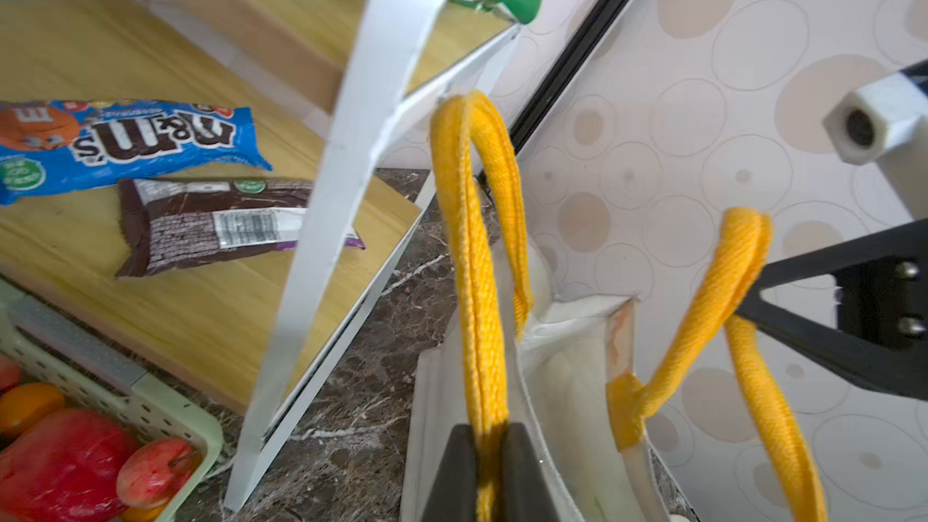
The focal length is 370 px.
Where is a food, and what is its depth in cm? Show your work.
Pixel: (189, 225)
Edge pixels: (214, 181), (214, 261)
Size in pixels = 261 − 181 = 80 px
True size ≈ 4.6 cm
Depth = focal length × true size / size in pixels = 370 × 4.6 / 80 = 21.3 cm
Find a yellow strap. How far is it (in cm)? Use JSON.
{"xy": [474, 270], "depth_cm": 9.4}
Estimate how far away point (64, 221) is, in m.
0.18
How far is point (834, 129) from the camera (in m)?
0.20
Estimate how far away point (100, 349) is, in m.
0.22
